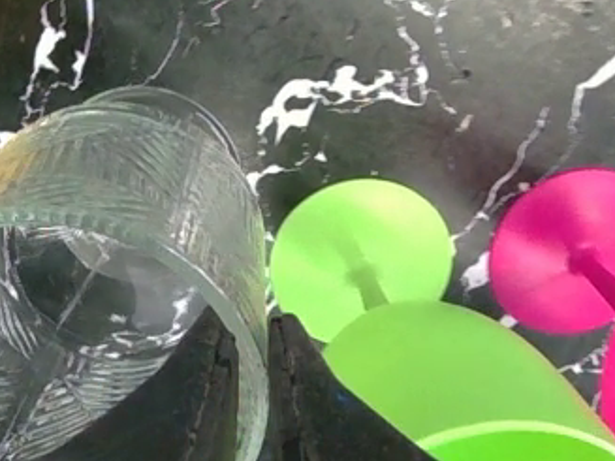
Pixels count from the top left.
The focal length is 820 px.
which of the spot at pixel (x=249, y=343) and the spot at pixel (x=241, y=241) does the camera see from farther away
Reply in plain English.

Seen from the camera, of the spot at pixel (x=249, y=343) and the spot at pixel (x=241, y=241) the further one is the spot at pixel (x=241, y=241).

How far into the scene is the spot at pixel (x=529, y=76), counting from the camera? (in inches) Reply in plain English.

From the lens, the spot at pixel (x=529, y=76) is about 12.3 inches away.

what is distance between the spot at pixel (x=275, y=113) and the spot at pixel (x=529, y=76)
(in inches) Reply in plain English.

From the spot at pixel (x=275, y=113) to the spot at pixel (x=529, y=76) it is 3.8 inches.

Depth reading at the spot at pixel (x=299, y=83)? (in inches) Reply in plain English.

From where the picture was taken, the spot at pixel (x=299, y=83) is about 12.0 inches away.

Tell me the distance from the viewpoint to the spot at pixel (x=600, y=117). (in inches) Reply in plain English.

The spot at pixel (x=600, y=117) sits 12.6 inches from the camera.

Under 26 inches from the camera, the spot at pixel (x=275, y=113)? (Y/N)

Y

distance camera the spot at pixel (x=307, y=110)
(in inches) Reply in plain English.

Seen from the camera, the spot at pixel (x=307, y=110) lies at a depth of 12.1 inches.

